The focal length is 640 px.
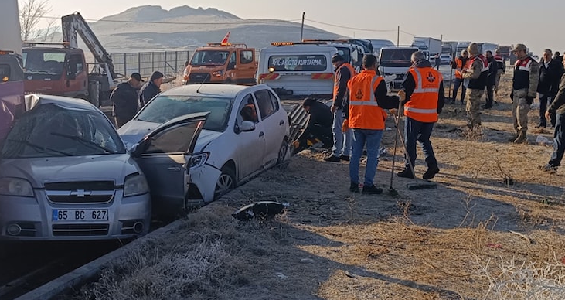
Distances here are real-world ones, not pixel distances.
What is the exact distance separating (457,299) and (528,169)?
22.7 ft

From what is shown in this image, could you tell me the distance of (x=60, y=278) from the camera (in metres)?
5.49

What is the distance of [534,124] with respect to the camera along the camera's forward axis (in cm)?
1908

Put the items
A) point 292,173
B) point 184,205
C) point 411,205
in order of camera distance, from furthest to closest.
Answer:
point 292,173 > point 411,205 > point 184,205

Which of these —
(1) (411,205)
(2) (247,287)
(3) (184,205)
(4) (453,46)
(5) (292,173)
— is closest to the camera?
(2) (247,287)

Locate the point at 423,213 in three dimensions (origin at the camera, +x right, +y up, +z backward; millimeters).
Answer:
(1803, -823, -8692)

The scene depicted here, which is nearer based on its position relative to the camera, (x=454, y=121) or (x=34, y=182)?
(x=34, y=182)

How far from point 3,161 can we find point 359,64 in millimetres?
17765

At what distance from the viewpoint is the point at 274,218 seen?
7633mm

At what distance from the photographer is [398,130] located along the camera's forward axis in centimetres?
1003

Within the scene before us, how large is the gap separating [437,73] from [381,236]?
143 inches

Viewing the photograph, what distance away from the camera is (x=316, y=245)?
23.2 ft

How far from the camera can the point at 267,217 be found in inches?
300

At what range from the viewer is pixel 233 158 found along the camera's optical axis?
29.7 feet

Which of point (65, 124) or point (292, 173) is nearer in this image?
point (65, 124)

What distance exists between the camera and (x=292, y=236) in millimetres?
7369

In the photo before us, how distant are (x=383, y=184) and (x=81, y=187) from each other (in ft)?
17.8

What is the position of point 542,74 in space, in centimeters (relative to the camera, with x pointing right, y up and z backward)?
(563, 166, -1487)

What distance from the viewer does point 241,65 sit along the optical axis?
2535 centimetres

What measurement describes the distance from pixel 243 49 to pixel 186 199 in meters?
18.6

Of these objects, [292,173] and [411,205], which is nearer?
[411,205]

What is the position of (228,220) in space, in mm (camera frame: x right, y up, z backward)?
(-615, -796, -7265)

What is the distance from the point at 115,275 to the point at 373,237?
3.06 m
